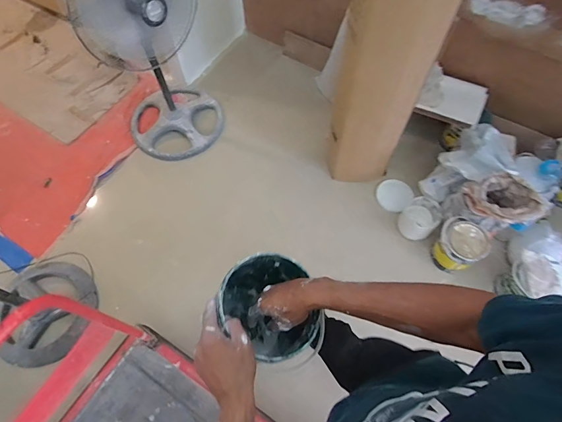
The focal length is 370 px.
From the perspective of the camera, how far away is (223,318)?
1.807ft

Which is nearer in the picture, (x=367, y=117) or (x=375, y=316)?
(x=375, y=316)

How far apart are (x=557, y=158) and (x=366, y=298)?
5.283 ft

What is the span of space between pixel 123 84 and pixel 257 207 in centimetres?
104.1

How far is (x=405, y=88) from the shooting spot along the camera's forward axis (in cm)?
135.2

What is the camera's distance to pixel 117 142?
6.243 feet

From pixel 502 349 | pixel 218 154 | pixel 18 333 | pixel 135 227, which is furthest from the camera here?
pixel 218 154

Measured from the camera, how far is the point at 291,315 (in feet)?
1.86

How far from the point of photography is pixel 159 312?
5.319 ft

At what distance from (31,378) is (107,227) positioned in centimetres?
68.7

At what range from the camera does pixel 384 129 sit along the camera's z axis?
1.58 metres

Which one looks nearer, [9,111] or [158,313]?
[158,313]

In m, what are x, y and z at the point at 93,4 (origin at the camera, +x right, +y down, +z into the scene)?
(-0.630, -0.696, 1.240)

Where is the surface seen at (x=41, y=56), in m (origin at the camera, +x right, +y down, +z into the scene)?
(-1.453, -0.937, 2.232)

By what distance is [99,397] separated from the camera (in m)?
1.25

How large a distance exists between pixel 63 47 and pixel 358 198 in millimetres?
1986

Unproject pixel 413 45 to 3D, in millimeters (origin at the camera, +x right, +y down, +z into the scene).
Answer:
(421, -525, 1166)

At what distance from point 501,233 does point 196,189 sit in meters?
1.46

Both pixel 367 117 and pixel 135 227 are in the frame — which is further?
pixel 135 227

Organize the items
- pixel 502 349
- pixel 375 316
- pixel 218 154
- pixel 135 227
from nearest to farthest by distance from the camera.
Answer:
1. pixel 502 349
2. pixel 375 316
3. pixel 135 227
4. pixel 218 154

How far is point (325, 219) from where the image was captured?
194.0 centimetres

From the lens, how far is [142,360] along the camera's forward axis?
4.240ft

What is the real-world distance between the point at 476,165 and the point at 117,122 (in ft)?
5.77
